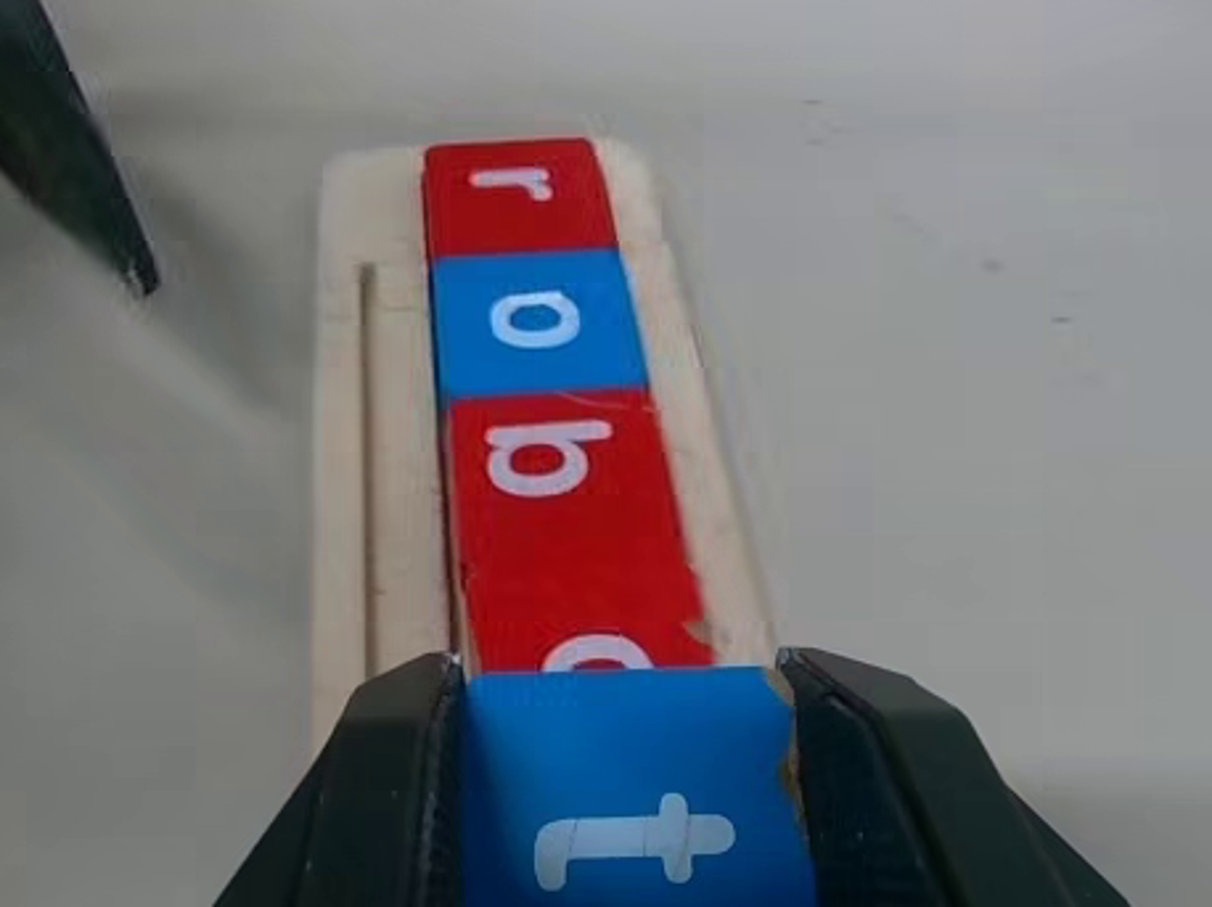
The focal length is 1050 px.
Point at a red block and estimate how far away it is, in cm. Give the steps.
Pixel: (530, 194)
Opposite edges: (424, 202), (604, 191)
Span in the image = sqrt((604 - 424)^2 + (202 - 191)^2) = 180 px
Real span: about 3.0 cm
Depth = focal length * real span / span in the image = 1050 * 3.0 / 180 = 17.5 cm
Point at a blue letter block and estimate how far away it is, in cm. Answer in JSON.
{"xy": [636, 858], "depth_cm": 8.6}
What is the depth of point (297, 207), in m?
0.186
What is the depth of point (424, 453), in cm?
14.9
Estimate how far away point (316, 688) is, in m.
0.133
